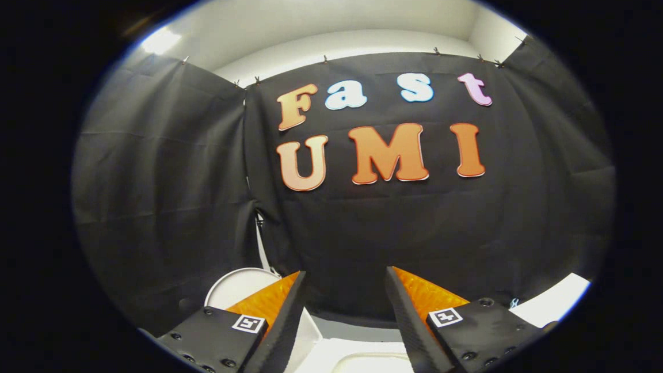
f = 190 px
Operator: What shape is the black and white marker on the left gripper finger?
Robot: Roughly square
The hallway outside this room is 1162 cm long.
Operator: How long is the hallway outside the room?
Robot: The hallway outside the room is 1162 cm long.
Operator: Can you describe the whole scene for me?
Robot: A fisheye view shows a two-fingered gripper with orange and black fingers reaching toward some white objects at the bottom. Behind it, dark fabric hangs around the space and carries large colourful letters. The upper part of the walls and the ceiling are pale, with a bright light at the upper left.
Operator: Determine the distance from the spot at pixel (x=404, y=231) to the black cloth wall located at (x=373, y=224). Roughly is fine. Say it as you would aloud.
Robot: Seven inches.
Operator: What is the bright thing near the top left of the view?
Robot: It is a light on the ceiling.
